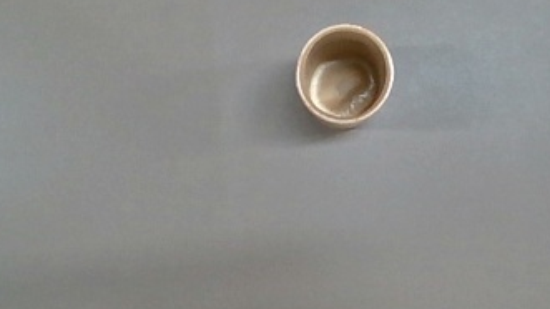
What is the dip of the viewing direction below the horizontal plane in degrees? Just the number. 84
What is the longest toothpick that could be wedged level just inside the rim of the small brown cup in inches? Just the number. 2.8
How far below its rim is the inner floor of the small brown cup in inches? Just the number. 4.4
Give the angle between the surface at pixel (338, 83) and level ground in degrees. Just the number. 7
